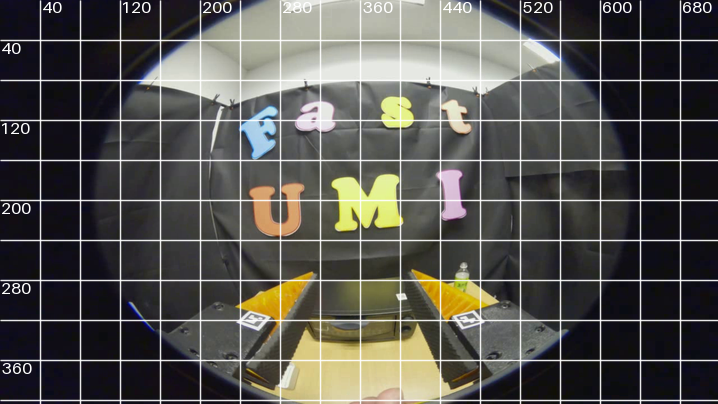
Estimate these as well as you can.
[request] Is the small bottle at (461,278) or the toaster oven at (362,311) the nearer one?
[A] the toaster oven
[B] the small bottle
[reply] [A]
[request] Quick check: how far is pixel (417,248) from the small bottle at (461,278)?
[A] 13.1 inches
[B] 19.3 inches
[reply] [A]
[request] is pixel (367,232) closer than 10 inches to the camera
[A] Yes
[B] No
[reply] [B]
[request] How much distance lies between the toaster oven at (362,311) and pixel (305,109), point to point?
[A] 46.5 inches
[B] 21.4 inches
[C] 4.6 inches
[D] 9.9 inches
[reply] [A]
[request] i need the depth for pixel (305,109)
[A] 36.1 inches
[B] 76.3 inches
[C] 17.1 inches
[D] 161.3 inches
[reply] [A]
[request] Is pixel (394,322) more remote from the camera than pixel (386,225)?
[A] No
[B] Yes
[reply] [A]
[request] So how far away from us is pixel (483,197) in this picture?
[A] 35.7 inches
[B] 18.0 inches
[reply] [A]
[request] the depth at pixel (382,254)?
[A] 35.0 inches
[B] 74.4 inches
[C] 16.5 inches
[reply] [A]
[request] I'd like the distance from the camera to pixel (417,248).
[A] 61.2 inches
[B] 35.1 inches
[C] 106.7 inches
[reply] [B]
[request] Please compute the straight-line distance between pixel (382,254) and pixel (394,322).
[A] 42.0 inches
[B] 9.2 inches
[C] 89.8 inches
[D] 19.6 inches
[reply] [D]
